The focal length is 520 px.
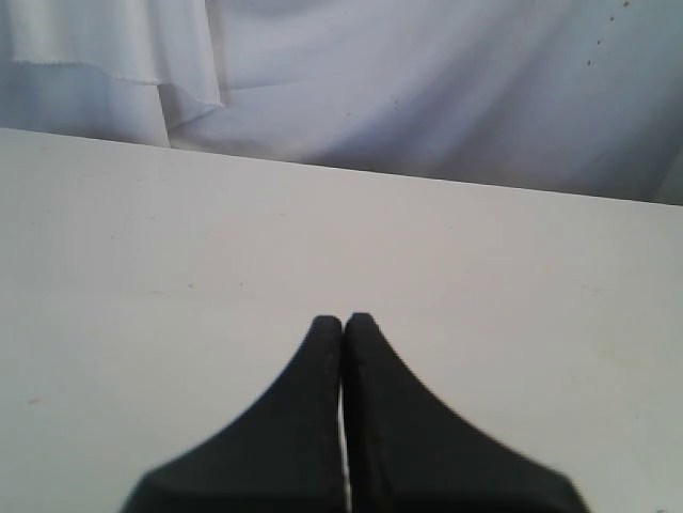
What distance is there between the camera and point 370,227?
0.56m

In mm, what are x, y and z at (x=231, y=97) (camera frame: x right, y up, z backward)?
(-173, 215, -842)

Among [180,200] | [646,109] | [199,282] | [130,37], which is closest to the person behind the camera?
[199,282]

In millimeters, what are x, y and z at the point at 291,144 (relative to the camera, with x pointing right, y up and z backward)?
(-78, 144, -863)

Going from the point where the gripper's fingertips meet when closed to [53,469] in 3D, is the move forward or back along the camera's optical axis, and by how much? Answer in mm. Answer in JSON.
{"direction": "forward", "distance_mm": 179}

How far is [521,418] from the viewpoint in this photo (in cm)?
35.4

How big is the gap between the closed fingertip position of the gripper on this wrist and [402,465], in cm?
6.1

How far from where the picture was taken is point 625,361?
41.0cm

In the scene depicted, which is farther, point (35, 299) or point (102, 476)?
point (35, 299)

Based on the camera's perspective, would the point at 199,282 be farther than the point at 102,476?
Yes

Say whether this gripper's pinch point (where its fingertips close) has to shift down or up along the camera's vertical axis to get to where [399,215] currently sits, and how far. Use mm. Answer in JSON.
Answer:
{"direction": "up", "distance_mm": 52}

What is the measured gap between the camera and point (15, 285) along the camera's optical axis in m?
0.44

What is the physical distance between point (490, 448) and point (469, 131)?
82.7 centimetres

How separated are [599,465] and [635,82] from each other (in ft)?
2.16

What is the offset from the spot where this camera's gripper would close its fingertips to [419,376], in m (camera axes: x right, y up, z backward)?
(0.056, -0.072, -0.260)

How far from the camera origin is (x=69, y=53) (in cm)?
76.6

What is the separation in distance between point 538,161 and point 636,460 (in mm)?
608

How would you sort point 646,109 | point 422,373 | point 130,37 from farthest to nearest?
point 646,109 → point 130,37 → point 422,373

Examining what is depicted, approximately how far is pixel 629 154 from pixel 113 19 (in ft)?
2.62

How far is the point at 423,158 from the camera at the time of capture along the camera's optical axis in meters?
0.87

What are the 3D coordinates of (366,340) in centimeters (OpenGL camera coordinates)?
(0.5, -2.1, -10.2)

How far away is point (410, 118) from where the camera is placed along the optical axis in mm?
831

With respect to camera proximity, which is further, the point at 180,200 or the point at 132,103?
the point at 132,103

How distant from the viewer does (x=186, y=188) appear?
2.011 ft

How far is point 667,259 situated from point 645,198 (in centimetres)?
37.5

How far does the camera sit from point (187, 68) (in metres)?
0.81

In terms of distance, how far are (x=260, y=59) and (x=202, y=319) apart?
1.686 ft
